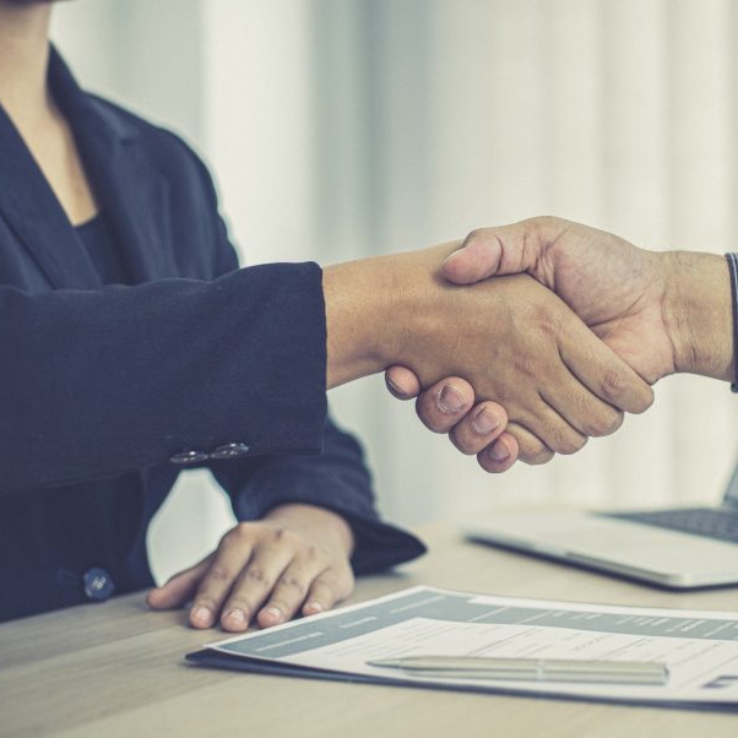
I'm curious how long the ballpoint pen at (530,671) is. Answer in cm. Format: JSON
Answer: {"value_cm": 11.9}
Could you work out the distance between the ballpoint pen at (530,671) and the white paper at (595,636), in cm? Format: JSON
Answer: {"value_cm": 5.8}
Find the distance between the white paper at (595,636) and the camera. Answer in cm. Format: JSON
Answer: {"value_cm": 66.2}
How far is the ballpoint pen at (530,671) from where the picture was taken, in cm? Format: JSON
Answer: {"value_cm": 61.2}
